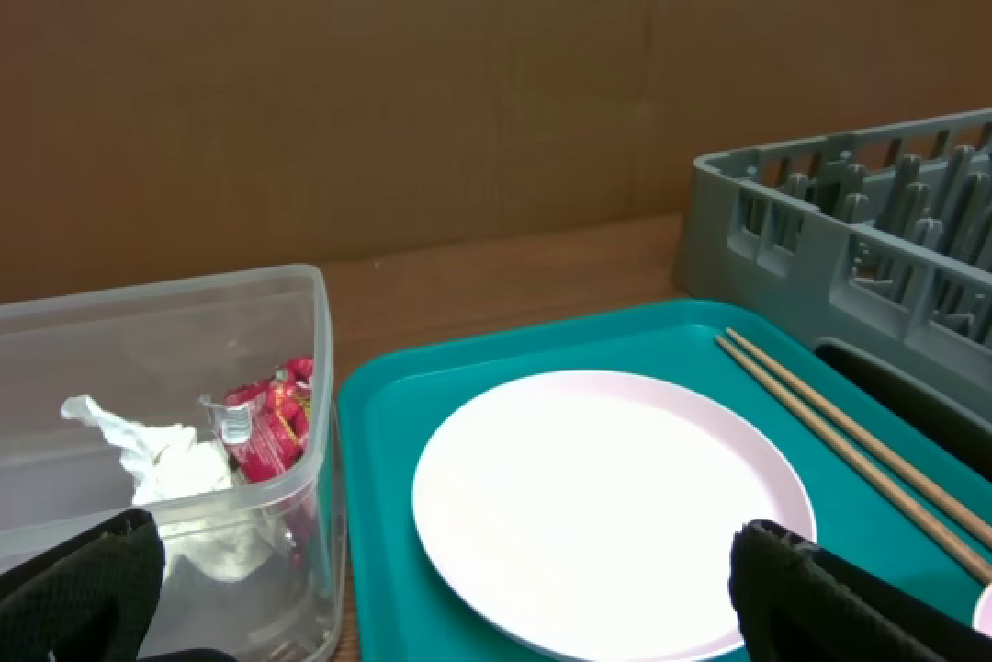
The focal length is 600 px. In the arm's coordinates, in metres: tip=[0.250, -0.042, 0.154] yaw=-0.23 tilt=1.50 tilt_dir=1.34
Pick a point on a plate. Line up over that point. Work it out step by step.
Plate: at (592, 484)
Spot straight below the gripper: below the picture
Error right in the picture ≈ 0.066 m
Error up in the picture ≈ 0.162 m
Picture right, in the arm's axes = (cos(yaw), sin(yaw)) = (cos(-0.23), sin(-0.23)) = (0.974, -0.228)
Picture up, in the arm's axes = (-sin(yaw), cos(yaw)) = (0.228, 0.974)
Move = error right · picture right + error up · picture up = 0.066 · (0.974, -0.228) + 0.162 · (0.228, 0.974) = (0.101, 0.143) m
Target = tip + move = (0.250, -0.042) + (0.101, 0.143) = (0.351, 0.101) m
Length of the move = √(0.101² + 0.143²) = 0.175 m
Already lined up (within 0.02 m)? 0.175 ≥ 0.02, so no
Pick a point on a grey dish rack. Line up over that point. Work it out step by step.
Grey dish rack: at (862, 228)
Spot straight below the gripper: below the picture
Error right in the picture ≈ 0.235 m
Error up in the picture ≈ 0.259 m
Picture right, in the arm's axes = (cos(yaw), sin(yaw)) = (cos(-0.23), sin(-0.23)) = (0.974, -0.228)
Picture up, in the arm's axes = (-sin(yaw), cos(yaw)) = (0.228, 0.974)
Move = error right · picture right + error up · picture up = 0.235 · (0.974, -0.228) + 0.259 · (0.228, 0.974) = (0.288, 0.199) m
Target = tip + move = (0.250, -0.042) + (0.288, 0.199) = (0.538, 0.157) m
Length of the move = √(0.288² + 0.199²) = 0.350 m
Already lined up (within 0.02 m)? 0.350 ≥ 0.02, so no
